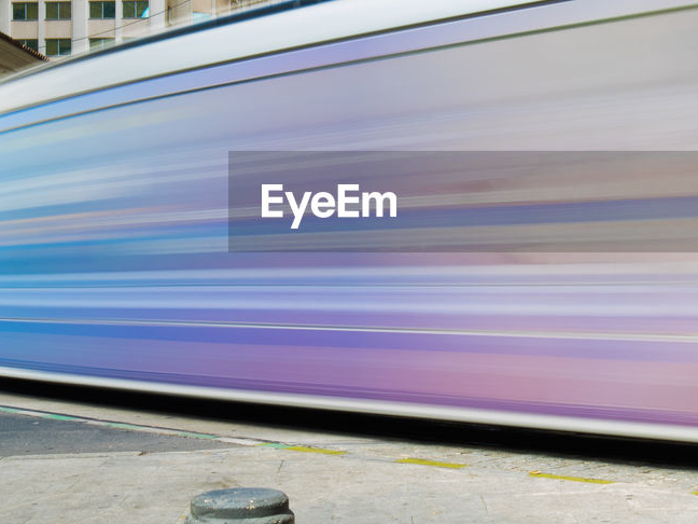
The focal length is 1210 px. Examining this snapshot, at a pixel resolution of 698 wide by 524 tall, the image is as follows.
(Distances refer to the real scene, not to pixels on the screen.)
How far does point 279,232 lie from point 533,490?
2.86m

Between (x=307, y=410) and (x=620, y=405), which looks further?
(x=307, y=410)

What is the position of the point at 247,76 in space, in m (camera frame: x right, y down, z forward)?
(-0.74, -1.35, 8.82)

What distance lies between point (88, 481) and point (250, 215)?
7.66 ft

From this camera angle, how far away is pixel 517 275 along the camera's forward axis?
283 inches

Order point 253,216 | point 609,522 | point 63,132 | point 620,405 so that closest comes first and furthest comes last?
point 609,522 → point 620,405 → point 253,216 → point 63,132

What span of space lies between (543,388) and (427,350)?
87 centimetres

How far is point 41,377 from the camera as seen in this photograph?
1108 centimetres

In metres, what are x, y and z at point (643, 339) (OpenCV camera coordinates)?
(1.63, 0.43, 6.64)

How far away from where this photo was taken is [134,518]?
6165mm

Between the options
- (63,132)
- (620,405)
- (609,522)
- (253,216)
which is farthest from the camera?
(63,132)

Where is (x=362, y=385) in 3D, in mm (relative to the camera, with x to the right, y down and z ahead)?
(93, 809, 8053)

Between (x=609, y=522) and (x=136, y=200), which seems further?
(x=136, y=200)

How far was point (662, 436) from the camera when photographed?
6.66 metres

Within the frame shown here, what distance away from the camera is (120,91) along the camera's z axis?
986 cm

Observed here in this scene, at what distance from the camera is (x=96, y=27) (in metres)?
71.8

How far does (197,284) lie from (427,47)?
2628 millimetres

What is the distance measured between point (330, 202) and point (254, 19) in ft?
5.48

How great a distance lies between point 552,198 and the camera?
277 inches

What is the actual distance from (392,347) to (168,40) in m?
3.36

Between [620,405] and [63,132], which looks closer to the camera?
[620,405]

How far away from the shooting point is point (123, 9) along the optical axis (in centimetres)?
7279

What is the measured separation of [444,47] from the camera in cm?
762
